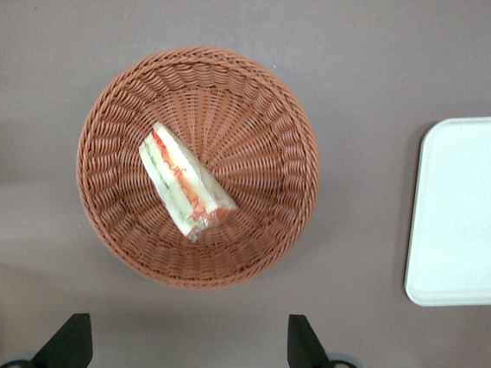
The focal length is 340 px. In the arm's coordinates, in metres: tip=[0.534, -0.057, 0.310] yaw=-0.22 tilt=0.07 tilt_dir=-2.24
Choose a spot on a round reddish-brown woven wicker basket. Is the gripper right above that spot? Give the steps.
Round reddish-brown woven wicker basket: at (198, 72)
Spot straight below the gripper: (210, 221)
Error right in the image ≈ -0.016 m
Error up in the image ≈ 0.156 m
Image right, in the arm's axes = (cos(yaw), sin(yaw)) = (cos(-0.22), sin(-0.22)) = (0.976, -0.218)
Image up, in the arm's axes = (-sin(yaw), cos(yaw)) = (0.218, 0.976)
Move = error right × image right + error up × image up = -0.016 × (0.976, -0.218) + 0.156 × (0.218, 0.976) = (0.018, 0.156) m
New position = tip + move = (0.534, -0.057) + (0.018, 0.156) = (0.552, 0.099) m
Distance to move = √(0.018² + 0.156²) = 0.157 m
Lined up (within 0.02 m)? 0.157 ≥ 0.02, so no
